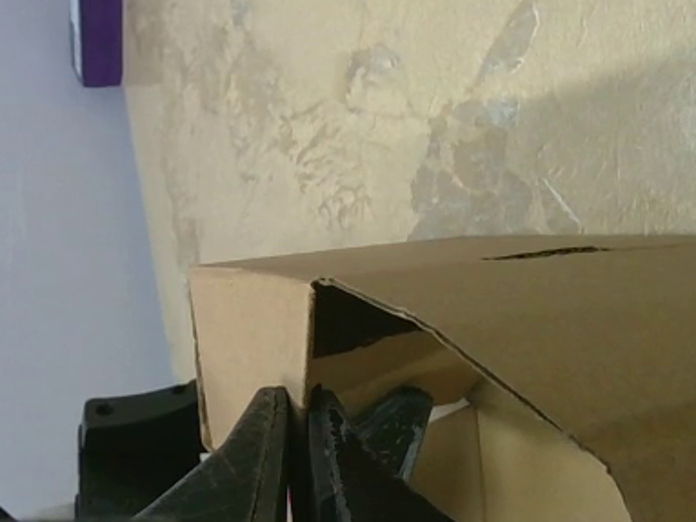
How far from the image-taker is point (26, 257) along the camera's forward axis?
701 mm

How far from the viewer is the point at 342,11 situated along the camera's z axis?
315 millimetres

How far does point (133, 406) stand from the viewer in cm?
28.7

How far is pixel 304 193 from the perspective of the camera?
1.234 feet

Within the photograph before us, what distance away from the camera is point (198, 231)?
560 millimetres

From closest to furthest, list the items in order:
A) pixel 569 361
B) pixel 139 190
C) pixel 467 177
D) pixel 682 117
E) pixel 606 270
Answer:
1. pixel 569 361
2. pixel 606 270
3. pixel 682 117
4. pixel 467 177
5. pixel 139 190

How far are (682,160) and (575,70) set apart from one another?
0.140ft

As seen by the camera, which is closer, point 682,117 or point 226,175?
point 682,117

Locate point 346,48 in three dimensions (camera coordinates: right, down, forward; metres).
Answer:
(-0.001, -0.091, 0.316)

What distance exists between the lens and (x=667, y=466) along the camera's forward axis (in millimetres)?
81

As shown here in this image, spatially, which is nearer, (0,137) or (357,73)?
(357,73)

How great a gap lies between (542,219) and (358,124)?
0.115 m

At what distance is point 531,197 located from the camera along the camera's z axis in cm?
22.8

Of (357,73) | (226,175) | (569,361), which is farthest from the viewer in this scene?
(226,175)

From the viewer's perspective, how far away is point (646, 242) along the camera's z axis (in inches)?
6.58

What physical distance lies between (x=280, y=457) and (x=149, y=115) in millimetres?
591

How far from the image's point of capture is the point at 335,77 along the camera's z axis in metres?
0.328

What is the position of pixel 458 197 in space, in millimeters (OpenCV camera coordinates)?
(39, -22, 260)

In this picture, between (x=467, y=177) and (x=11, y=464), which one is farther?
(x=11, y=464)

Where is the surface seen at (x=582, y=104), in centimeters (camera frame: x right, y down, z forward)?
(6.5, -4.3, 20.5)

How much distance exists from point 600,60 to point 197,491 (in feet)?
0.531

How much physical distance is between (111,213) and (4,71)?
0.172m
